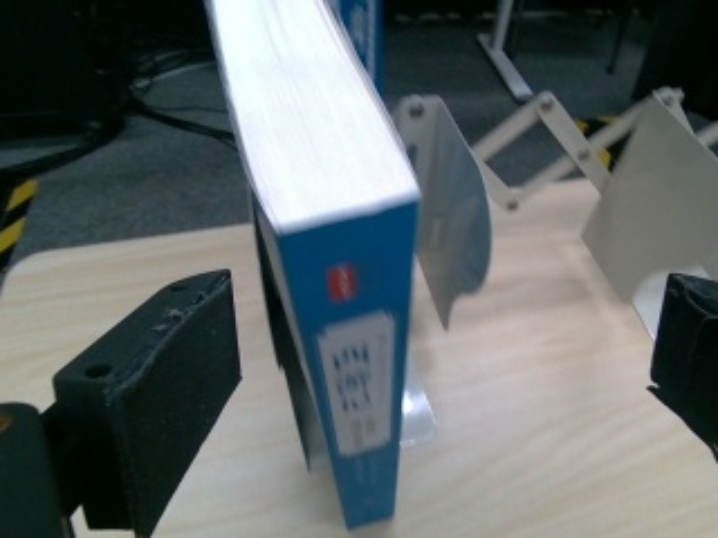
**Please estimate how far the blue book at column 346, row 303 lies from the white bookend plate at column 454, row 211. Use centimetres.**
18.4 cm.

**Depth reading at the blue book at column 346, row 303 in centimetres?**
10.7 cm.

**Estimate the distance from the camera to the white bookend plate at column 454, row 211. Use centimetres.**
27.7 cm.

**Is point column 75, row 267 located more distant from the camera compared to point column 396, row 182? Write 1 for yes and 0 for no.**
1

